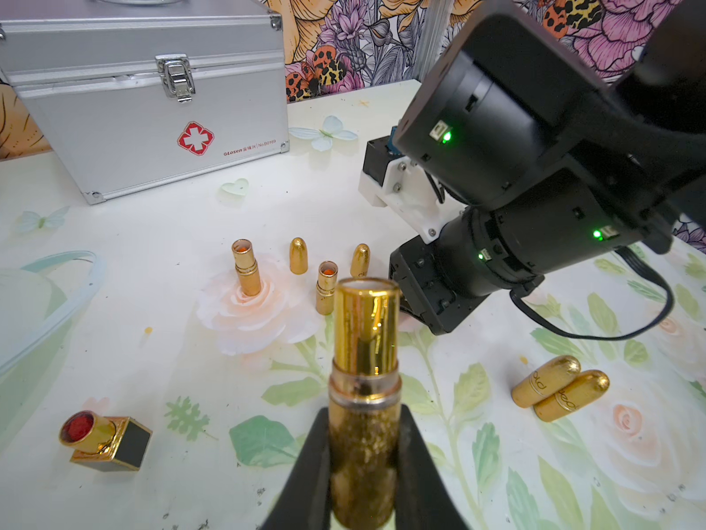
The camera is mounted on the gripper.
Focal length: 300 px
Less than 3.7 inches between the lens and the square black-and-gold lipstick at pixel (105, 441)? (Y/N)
N
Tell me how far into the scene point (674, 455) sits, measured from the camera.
About 9.9 inches.
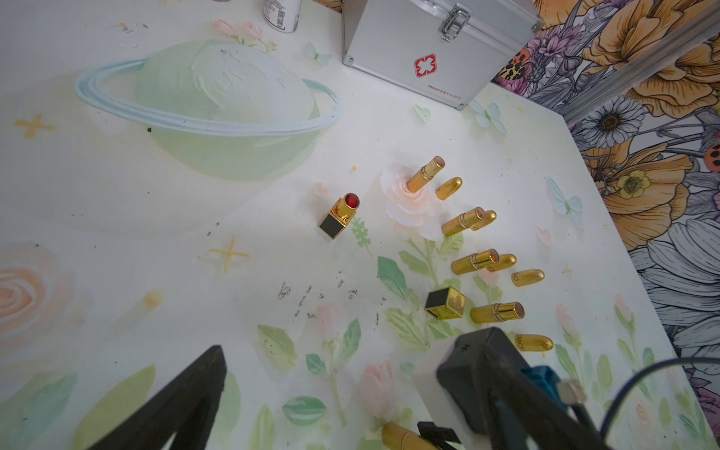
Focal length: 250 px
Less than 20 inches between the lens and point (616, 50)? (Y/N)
N
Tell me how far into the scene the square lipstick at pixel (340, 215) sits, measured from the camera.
About 10.0 inches.
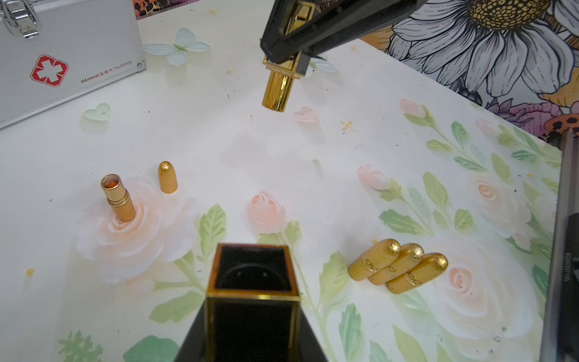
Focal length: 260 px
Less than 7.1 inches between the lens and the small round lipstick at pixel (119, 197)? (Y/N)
N
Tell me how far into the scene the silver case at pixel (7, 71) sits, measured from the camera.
About 9.6 inches.
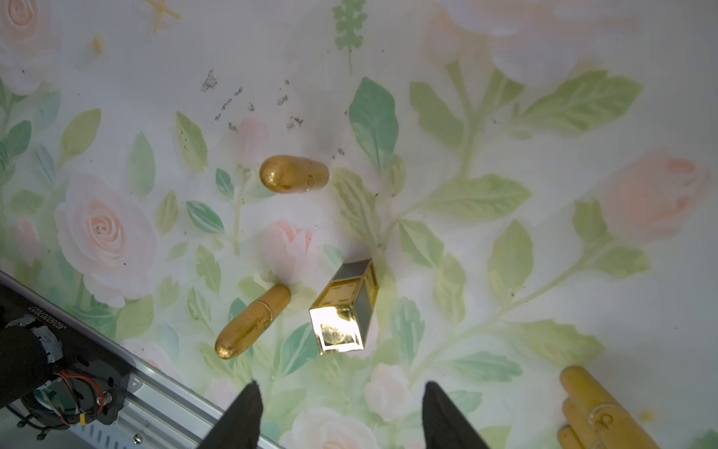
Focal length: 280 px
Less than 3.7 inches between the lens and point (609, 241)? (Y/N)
N
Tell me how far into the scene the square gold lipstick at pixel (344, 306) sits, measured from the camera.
About 5.3 inches.
